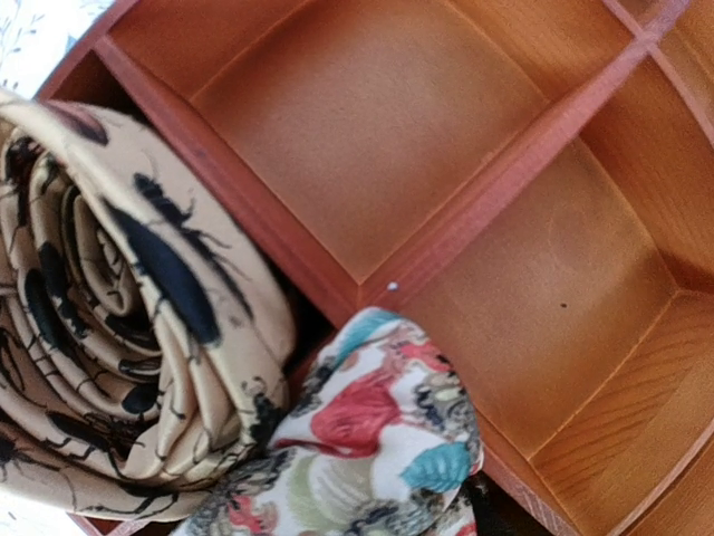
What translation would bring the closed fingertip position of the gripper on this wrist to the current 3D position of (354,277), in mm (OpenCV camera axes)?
(-3, -49, 12)

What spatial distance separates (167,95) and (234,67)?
0.136 ft

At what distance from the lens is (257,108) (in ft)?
0.342

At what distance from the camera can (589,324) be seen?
0.347 feet

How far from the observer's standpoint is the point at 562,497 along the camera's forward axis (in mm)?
84

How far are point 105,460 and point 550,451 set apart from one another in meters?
0.122

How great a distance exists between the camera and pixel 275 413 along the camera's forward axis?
55mm

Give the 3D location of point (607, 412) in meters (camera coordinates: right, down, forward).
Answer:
(0.078, 0.046, 0.096)

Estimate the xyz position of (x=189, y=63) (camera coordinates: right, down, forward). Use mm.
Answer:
(-48, -57, 89)

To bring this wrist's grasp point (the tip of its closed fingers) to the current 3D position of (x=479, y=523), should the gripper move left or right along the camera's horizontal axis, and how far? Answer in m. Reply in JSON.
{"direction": "right", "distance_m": 0.020}

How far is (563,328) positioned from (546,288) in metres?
0.015

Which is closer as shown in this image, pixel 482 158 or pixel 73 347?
pixel 73 347

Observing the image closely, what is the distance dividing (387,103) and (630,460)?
12.2cm

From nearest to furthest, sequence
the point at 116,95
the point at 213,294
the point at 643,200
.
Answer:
the point at 213,294 < the point at 116,95 < the point at 643,200

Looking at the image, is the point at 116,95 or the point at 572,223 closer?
the point at 116,95

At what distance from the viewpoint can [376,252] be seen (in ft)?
0.347

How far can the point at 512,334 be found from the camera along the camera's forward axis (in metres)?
0.106

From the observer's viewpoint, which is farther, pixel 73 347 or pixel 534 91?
pixel 534 91

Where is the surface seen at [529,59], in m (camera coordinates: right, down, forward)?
(0.051, -0.062, 0.096)

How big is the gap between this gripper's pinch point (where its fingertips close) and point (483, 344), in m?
0.048

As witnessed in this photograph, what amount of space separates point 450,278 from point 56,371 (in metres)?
0.101

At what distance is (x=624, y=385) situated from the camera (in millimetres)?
98

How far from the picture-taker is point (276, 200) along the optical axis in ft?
0.310

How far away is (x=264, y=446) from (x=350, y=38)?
11.0 centimetres

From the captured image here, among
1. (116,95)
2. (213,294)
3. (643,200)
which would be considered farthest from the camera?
(643,200)

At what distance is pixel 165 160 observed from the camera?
0.184ft
